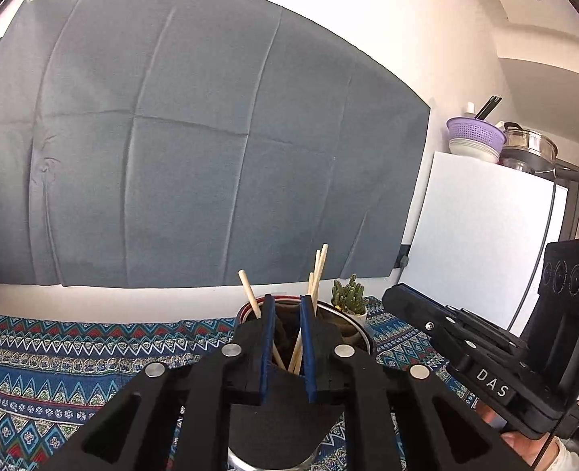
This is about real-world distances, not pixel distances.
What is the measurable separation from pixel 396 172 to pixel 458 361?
26.11 inches

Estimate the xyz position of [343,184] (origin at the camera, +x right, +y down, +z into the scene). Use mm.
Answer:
(129, -121, 571)

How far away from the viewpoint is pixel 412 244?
81.9 cm

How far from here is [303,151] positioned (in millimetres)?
486

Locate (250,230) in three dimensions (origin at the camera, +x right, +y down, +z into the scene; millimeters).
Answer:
(-76, -11, 485)

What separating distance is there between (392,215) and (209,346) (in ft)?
2.054

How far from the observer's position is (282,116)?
43.9 centimetres

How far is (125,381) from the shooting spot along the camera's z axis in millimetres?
211

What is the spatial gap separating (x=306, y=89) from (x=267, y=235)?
31.5 cm

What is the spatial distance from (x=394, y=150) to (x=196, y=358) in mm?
684

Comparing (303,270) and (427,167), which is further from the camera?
(427,167)

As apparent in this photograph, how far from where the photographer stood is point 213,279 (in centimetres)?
47.8

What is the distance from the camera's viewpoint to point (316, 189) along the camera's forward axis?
0.533 m

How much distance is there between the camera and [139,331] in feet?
0.993

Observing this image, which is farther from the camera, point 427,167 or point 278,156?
point 427,167

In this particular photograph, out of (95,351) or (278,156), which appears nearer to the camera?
(95,351)

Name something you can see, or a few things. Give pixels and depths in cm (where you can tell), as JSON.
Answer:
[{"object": "white fridge", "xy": [484, 237], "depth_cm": 59.6}, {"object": "blue patterned cloth", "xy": [45, 366]}]

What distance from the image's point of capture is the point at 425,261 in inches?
30.41
